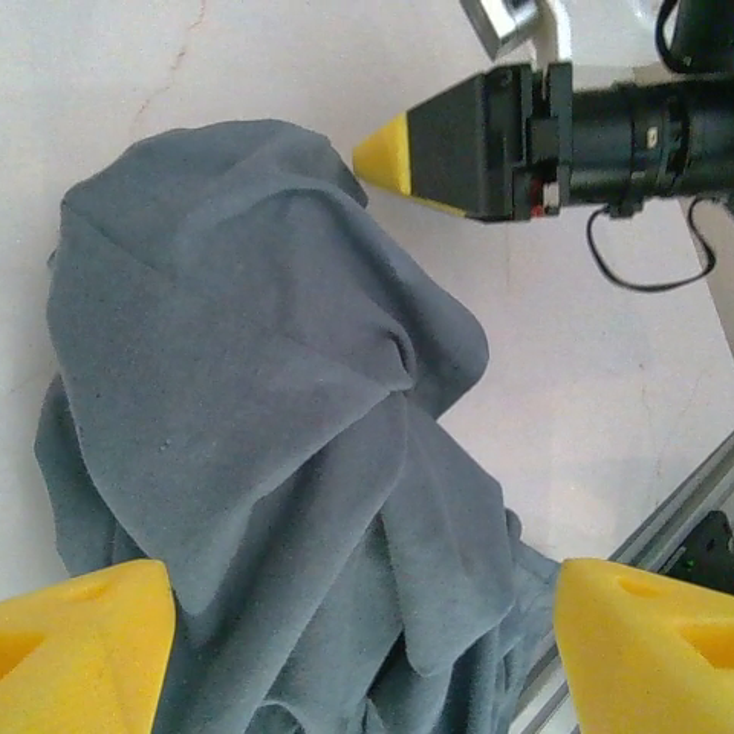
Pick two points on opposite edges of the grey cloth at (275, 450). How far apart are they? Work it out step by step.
Actual size ≈ 19.7 cm
Opposite edges: (56, 518), (462, 393)
Size in the image = sqrt((462 - 56)^2 + (518 - 393)^2) = 425 px
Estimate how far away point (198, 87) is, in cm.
32.0
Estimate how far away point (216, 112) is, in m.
0.32
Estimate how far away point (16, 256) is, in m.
0.25
